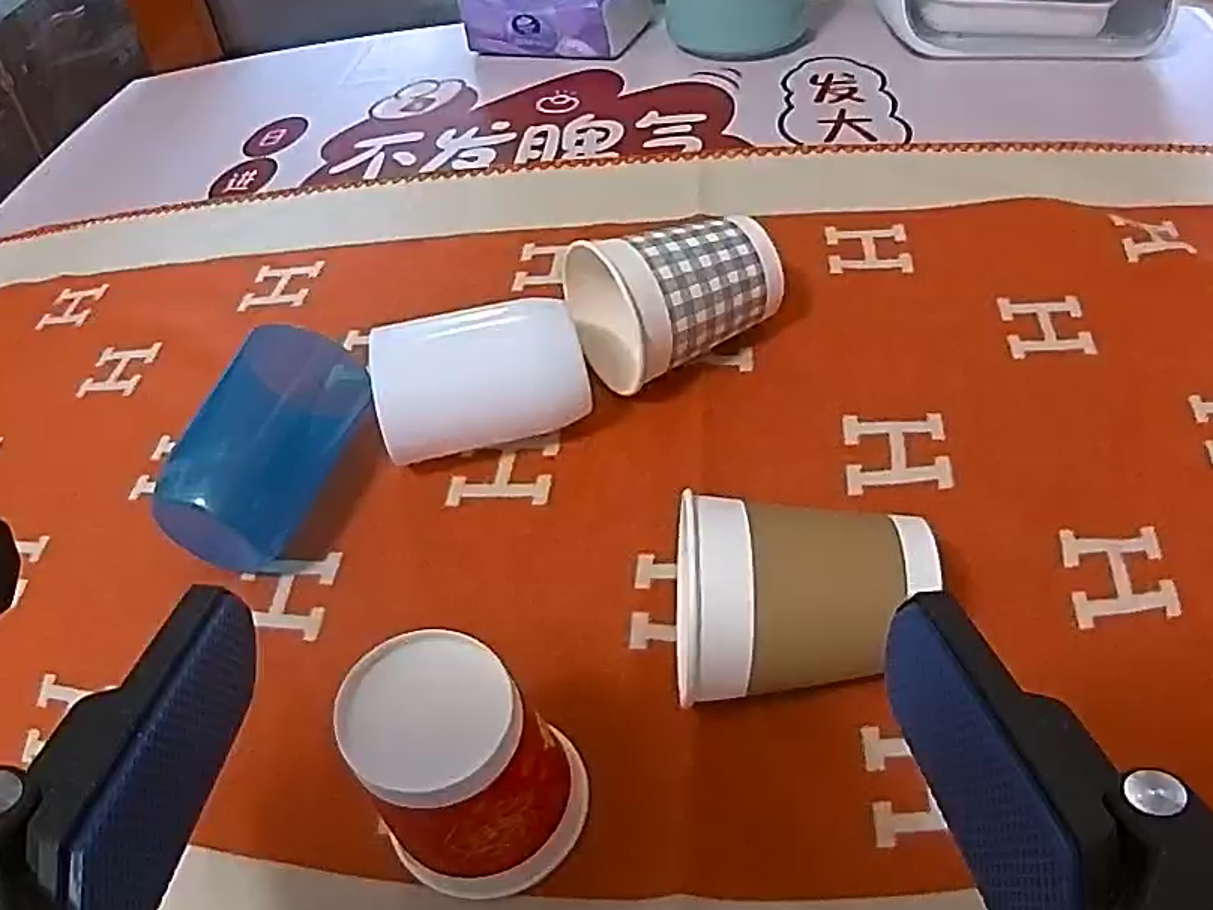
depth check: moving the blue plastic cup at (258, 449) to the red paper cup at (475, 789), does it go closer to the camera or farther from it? closer
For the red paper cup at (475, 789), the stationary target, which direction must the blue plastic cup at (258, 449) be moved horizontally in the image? right
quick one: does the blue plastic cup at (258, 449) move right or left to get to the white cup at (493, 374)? right
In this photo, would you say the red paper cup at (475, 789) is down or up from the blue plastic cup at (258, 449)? down
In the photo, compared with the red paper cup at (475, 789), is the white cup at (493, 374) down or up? up
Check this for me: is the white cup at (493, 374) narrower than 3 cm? nope
